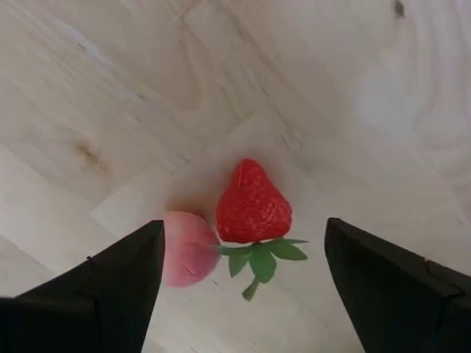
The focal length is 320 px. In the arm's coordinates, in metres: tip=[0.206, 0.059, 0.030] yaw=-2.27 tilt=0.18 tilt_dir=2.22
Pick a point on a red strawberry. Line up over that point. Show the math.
Red strawberry: at (254, 211)
Where the gripper would land: (240, 183)
Error right in the image ≈ 0.006 m
Error up in the image ≈ -0.009 m
Image right, in the arm's axes = (cos(yaw), sin(yaw)) = (cos(-2.27), sin(-2.27)) = (-0.644, -0.765)
Image up, in the arm's axes = (-sin(yaw), cos(yaw)) = (0.765, -0.644)
Move = error right · image right + error up · image up = 0.006 · (-0.644, -0.765) + (-0.009) · (0.765, -0.644) = (-0.011, 0.001) m
Target = tip + move = (0.206, 0.059) + (-0.011, 0.001) = (0.195, 0.060) m
Length of the move = √((-0.011)² + 0.001²) = 0.011 m
Lined up to begin with (within 0.02 m)? 0.011 < 0.02, so yes
